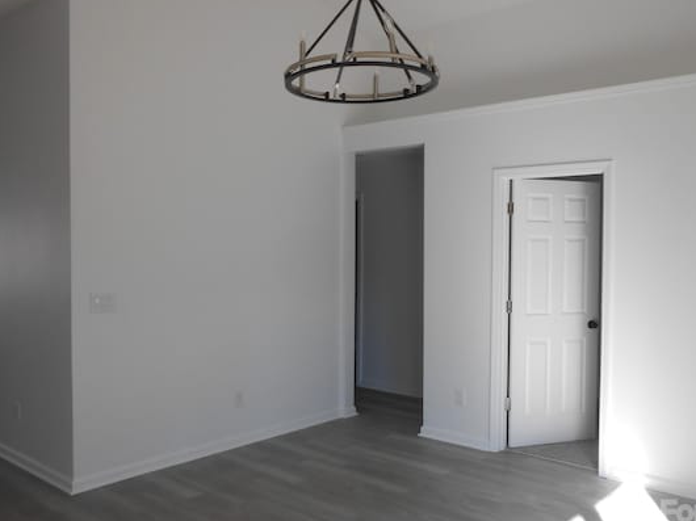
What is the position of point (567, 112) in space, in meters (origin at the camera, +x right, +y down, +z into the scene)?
(1.51, -1.02, 4.31)

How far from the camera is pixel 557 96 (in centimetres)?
434

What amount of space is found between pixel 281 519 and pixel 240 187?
8.06 ft

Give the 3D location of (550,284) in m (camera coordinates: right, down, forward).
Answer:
(1.55, 0.18, 4.80)

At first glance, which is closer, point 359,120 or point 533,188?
point 533,188

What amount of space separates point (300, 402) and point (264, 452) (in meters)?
0.69

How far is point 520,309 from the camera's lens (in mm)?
4756

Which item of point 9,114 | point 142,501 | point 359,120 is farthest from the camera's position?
point 359,120

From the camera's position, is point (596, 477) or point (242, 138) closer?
point (596, 477)

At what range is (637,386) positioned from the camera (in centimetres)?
403

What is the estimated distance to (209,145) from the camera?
4.73 m

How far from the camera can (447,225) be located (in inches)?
198

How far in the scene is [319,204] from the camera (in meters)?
5.53

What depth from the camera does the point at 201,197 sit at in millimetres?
4684

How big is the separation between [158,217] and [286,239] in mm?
1158

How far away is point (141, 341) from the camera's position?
4381 millimetres

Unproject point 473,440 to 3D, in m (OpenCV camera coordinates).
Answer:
(0.97, 1.39, 4.87)

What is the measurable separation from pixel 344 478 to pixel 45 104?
3.17m

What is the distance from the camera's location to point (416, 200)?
254 inches

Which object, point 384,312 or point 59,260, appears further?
point 384,312

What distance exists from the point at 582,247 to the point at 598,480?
1739 millimetres

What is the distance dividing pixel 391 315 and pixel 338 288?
47.5 inches

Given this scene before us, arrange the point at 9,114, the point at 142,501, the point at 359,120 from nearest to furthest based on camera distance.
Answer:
1. the point at 142,501
2. the point at 9,114
3. the point at 359,120
